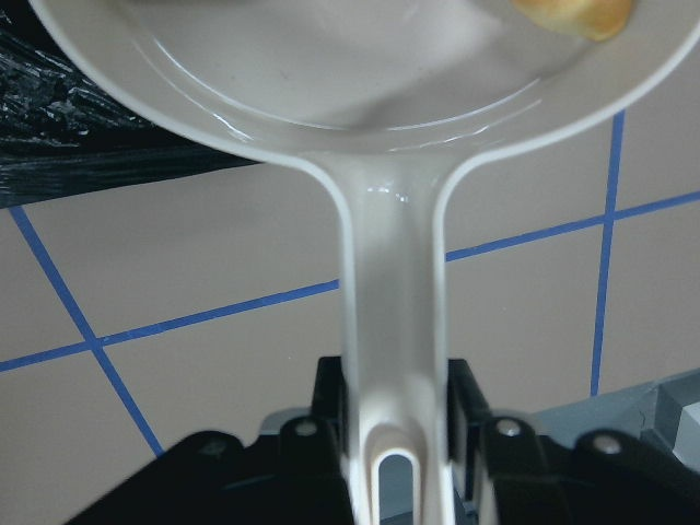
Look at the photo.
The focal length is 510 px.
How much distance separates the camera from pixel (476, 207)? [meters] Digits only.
0.438
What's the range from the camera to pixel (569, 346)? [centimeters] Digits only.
53.9
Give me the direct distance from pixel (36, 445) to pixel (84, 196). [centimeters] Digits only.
26.2
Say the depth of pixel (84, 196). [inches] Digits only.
14.7
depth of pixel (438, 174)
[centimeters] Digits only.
14.6
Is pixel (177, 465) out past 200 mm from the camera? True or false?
false
